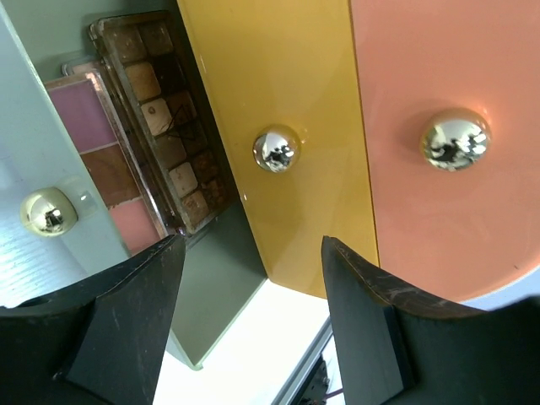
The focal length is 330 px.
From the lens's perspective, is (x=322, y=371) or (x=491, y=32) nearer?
(x=491, y=32)

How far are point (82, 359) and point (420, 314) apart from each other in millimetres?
69

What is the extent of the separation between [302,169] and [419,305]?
0.338 feet

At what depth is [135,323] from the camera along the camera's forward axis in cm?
9.6

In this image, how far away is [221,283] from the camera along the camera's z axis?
0.732 feet

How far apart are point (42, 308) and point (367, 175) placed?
129 millimetres

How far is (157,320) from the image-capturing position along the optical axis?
0.114 metres

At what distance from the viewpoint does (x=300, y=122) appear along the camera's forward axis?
0.151m

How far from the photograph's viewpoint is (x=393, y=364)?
6.6 centimetres

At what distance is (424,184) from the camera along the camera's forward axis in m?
0.140

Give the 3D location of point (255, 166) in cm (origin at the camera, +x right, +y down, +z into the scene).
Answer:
(-0.5, -2.1, 18.0)

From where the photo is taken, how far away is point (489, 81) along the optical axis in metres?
0.110

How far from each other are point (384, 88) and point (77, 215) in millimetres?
142

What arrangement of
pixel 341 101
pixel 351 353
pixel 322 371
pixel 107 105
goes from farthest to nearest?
pixel 322 371, pixel 107 105, pixel 341 101, pixel 351 353

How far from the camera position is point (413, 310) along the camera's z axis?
0.067 metres

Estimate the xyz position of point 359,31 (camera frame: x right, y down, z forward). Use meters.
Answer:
(0.035, -0.063, 0.119)

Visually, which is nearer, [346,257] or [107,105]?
[346,257]
